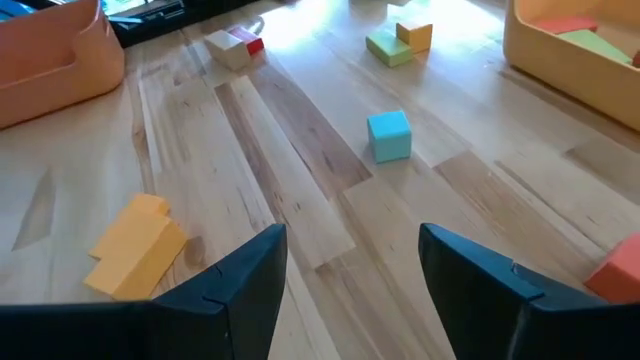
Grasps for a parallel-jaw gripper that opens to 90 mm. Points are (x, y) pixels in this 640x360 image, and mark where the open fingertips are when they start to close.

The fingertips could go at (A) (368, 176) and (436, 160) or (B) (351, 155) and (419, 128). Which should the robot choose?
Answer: B

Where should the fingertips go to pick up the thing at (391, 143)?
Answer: [[358, 149], [419, 139]]

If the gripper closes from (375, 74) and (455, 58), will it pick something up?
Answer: No

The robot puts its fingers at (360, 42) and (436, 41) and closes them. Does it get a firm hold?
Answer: Yes

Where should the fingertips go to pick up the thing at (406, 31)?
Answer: [[370, 60], [435, 34]]

